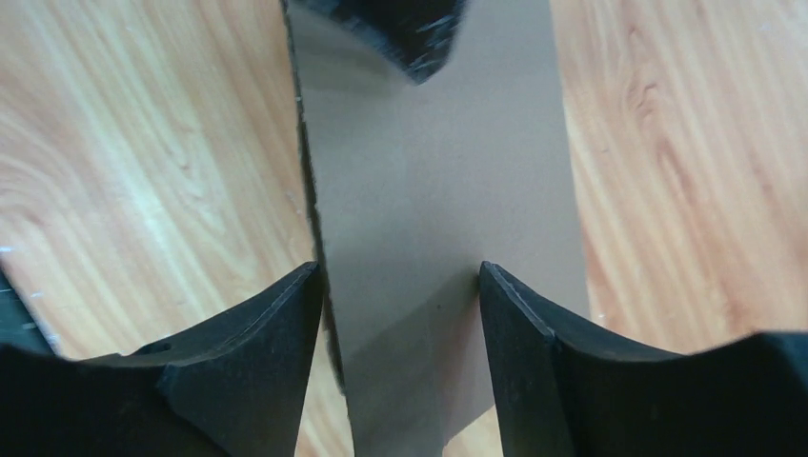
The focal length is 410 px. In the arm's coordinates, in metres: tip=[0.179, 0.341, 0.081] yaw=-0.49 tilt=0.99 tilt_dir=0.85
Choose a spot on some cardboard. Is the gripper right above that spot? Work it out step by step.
Cardboard: pixel (441, 156)
Where the gripper would land: (383, 275)
Offset right in the image ≈ 0.016 m
Offset up in the image ≈ 0.042 m
Image right, in the arm's axes = (cos(yaw), sin(yaw)) = (cos(-0.49), sin(-0.49)) = (0.882, -0.471)
Image up, in the arm's axes = (-sin(yaw), cos(yaw)) = (0.471, 0.882)
Move = offset right × image right + offset up × image up = 0.016 × (0.882, -0.471) + 0.042 × (0.471, 0.882) = (0.034, 0.030) m
Goal = tip + move = (0.179, 0.341) + (0.034, 0.030) = (0.213, 0.371) m
Length of the move = √(0.034² + 0.030²) = 0.045 m
Lined up (within 0.02 m)? 0.045 ≥ 0.02, so no
